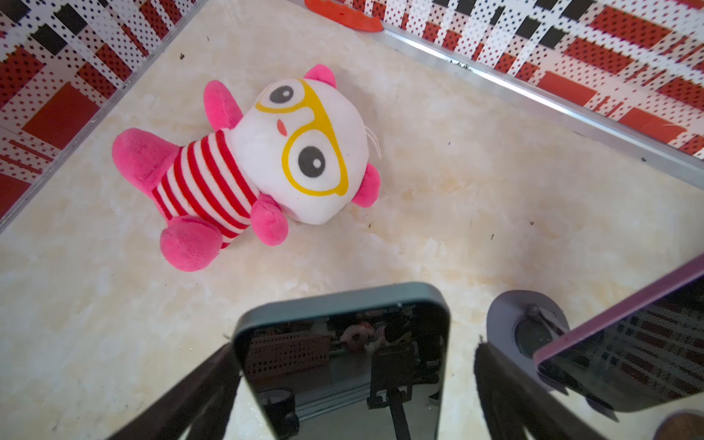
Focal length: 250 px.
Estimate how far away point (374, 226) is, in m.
0.26
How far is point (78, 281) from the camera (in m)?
0.23
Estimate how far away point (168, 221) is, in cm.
19.8
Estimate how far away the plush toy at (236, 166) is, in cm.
20.0
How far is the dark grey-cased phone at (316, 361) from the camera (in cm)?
8.3
